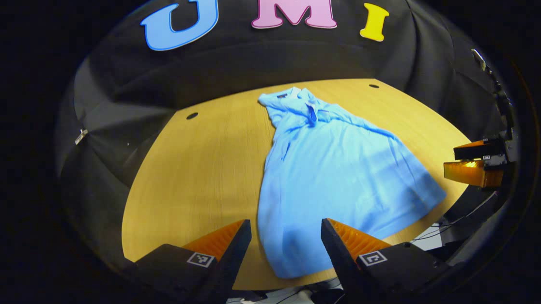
the wooden table at column 193, row 178 camera range:
30.7 cm.
more distant of the point at column 334, row 163 / the point at column 198, row 157:
The point at column 198, row 157.
distance camera to the point at column 347, row 48:
47.4 cm.
the light blue polo shirt at column 334, row 174 distance from lens:
25.2 cm.
range to the point at column 371, row 125:
32.5 cm.
lens-to-point at column 202, row 121 distance:
51.2 cm.
true distance the wooden table at column 193, row 178 to the light blue polo shirt at column 334, row 174:
28.7 cm.
the point at column 301, row 246 / the point at column 198, row 157 distance:
31.9 cm.
